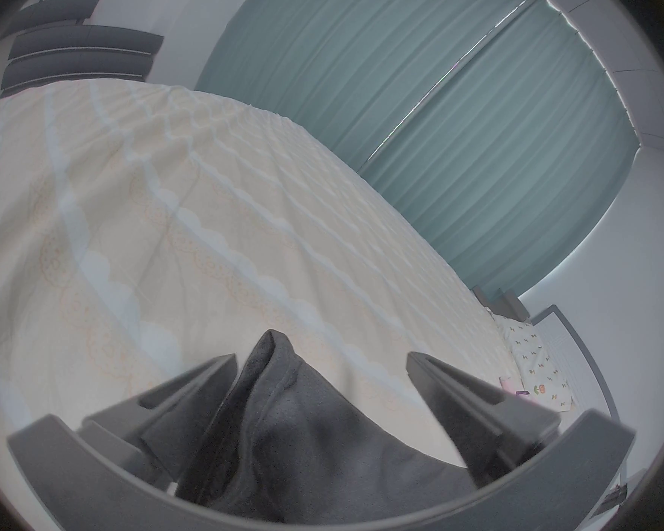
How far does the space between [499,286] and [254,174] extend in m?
1.926

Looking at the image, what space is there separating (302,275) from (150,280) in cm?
11.5

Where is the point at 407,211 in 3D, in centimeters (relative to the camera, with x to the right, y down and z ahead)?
(52.1, -36.8, 126.8)

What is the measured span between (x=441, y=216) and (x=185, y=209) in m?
1.426

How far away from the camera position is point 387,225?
1.816 feet

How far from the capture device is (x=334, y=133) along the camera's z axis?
1142 millimetres

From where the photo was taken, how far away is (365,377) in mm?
142

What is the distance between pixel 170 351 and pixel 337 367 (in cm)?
10.5

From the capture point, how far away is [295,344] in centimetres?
12.1

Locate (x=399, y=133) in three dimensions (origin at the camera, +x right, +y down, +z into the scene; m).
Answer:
(0.430, -0.816, 1.045)

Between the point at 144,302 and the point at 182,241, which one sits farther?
the point at 182,241

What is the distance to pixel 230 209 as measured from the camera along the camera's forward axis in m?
0.161

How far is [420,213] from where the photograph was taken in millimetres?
1250

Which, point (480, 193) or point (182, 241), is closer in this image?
point (182, 241)

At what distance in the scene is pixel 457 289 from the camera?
2.358ft

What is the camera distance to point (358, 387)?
5.14 inches

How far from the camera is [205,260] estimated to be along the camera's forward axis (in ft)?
0.374

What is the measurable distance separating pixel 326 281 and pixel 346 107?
1.345 metres

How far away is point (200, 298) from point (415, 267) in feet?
1.484

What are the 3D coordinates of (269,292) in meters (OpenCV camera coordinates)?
(-0.044, 0.019, 0.134)

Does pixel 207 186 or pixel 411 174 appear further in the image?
pixel 411 174

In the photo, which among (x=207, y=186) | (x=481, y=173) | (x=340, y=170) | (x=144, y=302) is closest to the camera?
(x=144, y=302)

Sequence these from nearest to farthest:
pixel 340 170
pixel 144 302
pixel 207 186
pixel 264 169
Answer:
pixel 144 302 < pixel 207 186 < pixel 264 169 < pixel 340 170
